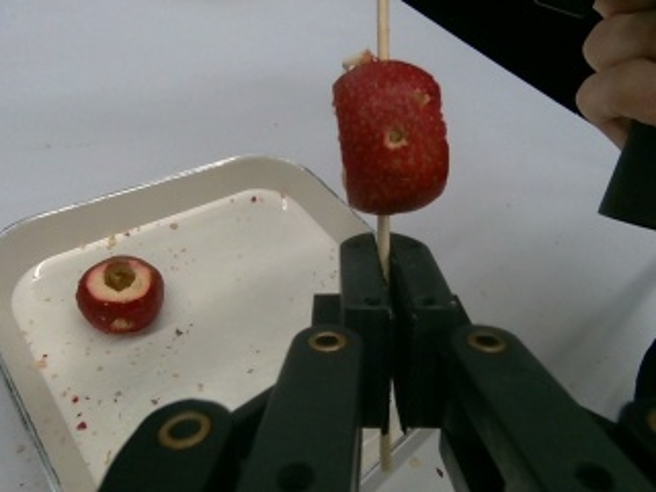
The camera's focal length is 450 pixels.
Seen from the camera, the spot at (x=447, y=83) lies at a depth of 40.3 cm.
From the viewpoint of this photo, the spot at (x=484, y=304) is 22.6 cm away.
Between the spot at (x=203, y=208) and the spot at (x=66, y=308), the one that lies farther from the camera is the spot at (x=203, y=208).
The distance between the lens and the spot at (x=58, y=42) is 29.6 cm.
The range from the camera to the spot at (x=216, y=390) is 16.1 cm.
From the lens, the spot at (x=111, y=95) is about 27.0 cm away.
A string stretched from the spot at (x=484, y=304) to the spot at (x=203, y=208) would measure 15.0 cm.
